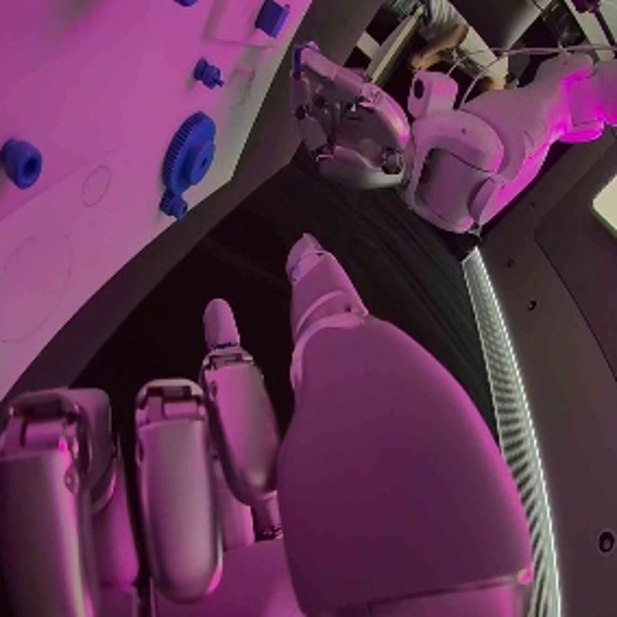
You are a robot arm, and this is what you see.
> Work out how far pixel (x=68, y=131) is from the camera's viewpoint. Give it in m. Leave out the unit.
0.10
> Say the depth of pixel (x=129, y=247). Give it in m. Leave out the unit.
0.22
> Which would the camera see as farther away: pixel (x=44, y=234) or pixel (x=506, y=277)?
pixel (x=506, y=277)
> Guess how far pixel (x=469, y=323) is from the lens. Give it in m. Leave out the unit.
1.96
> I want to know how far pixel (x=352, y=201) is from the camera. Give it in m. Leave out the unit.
1.71
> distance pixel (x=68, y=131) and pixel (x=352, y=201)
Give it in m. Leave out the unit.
1.71
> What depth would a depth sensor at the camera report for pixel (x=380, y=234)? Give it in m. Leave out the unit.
1.72
